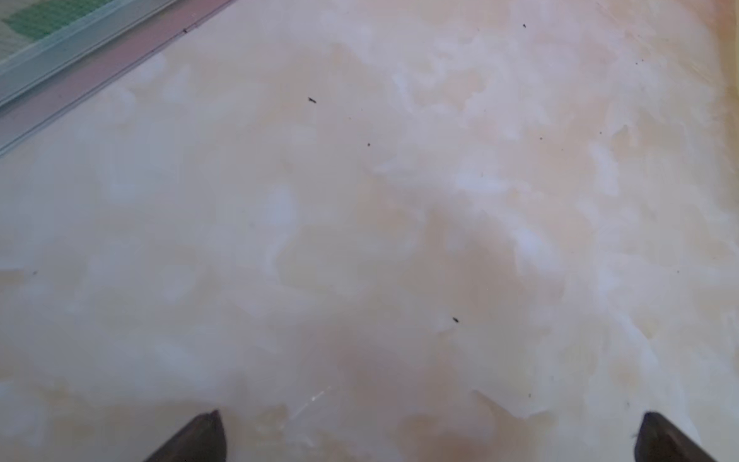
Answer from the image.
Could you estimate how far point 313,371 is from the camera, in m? Maybe 0.124 m.
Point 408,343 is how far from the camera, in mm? Its depth is about 131 mm.
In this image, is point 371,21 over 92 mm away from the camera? Yes.
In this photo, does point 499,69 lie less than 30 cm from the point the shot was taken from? Yes.
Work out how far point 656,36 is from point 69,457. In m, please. About 0.295 m.
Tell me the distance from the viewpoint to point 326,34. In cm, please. Estimated at 16.5 cm.
